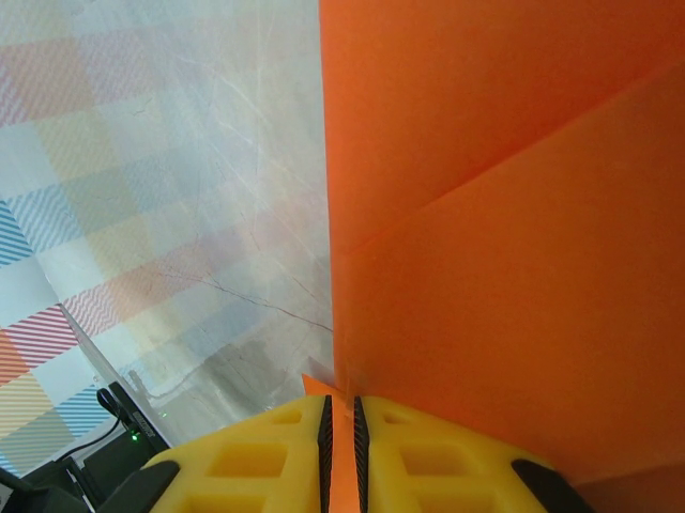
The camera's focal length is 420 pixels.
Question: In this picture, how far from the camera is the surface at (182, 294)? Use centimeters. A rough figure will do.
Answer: 16 centimeters.

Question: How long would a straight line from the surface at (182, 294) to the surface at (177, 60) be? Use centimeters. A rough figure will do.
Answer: ~9 centimeters

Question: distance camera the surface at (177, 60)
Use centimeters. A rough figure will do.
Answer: It's roughly 9 centimeters from the lens.

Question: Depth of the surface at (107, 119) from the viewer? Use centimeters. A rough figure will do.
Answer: Approximately 13 centimeters.

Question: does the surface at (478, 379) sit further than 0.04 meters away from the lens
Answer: yep

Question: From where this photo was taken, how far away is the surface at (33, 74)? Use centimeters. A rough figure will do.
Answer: I'd estimate 17 centimeters.

